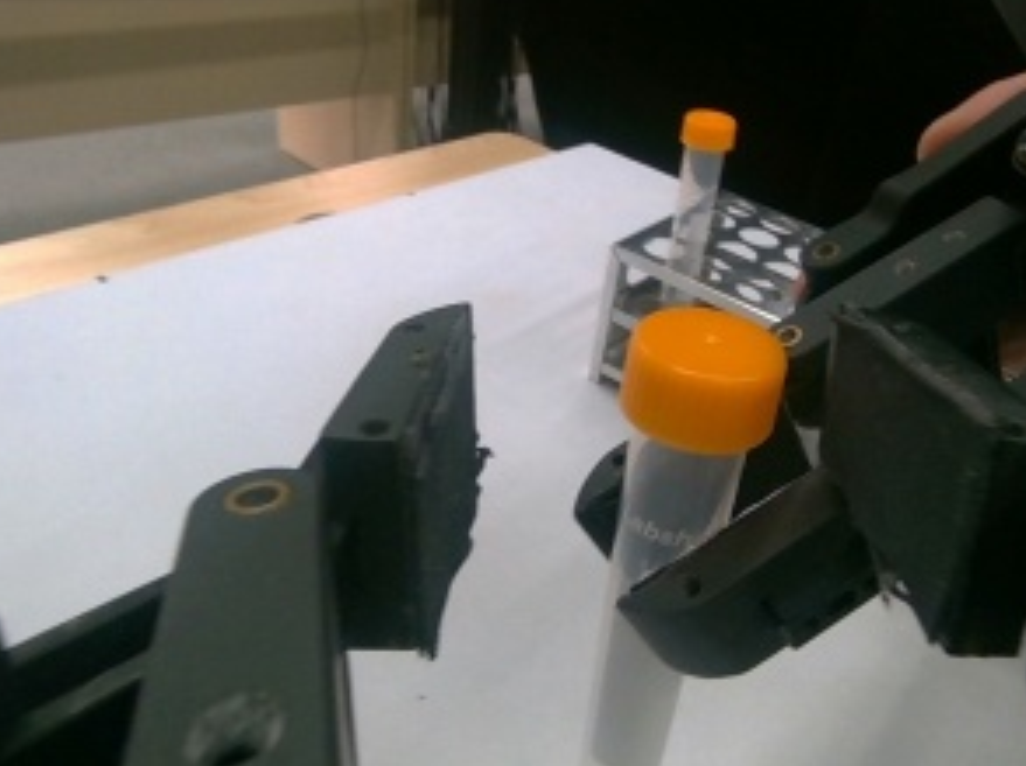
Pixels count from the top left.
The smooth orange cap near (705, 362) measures 20 mm across.
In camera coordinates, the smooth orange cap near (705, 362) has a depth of 98 mm.
